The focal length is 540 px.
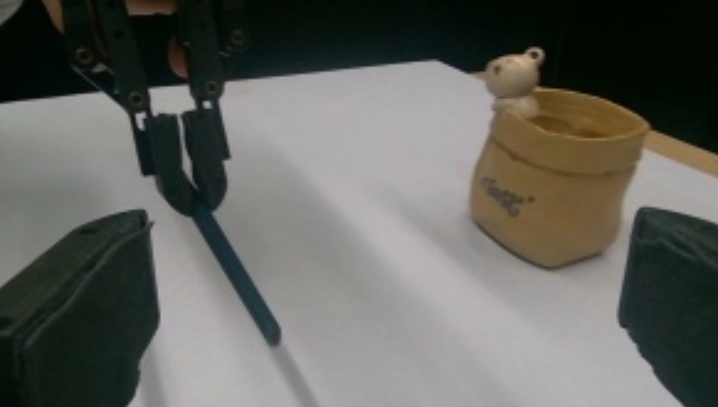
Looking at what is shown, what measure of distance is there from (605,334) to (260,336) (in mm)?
159

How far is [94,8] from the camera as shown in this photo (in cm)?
18.5

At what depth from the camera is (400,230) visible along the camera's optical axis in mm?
326

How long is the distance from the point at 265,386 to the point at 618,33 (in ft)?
4.909

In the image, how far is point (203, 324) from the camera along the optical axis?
24.5 cm

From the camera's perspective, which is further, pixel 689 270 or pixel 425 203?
pixel 425 203

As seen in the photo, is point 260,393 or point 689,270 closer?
point 689,270

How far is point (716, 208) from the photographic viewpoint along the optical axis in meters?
0.367

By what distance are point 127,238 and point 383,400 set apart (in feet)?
0.511

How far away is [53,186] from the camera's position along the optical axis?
0.351 meters

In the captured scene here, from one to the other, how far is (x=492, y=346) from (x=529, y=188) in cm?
8.6

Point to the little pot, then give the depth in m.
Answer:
[556,191], 0.273 m

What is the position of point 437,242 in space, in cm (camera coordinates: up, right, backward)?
(-2.3, 4.6, -31.5)

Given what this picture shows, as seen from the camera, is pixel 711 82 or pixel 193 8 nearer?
pixel 193 8

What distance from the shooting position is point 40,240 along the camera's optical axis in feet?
0.970

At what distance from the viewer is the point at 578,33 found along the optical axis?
1466 millimetres

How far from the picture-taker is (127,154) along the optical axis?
399 mm

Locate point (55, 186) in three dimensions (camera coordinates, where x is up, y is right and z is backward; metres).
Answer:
(0.012, -0.203, -0.351)
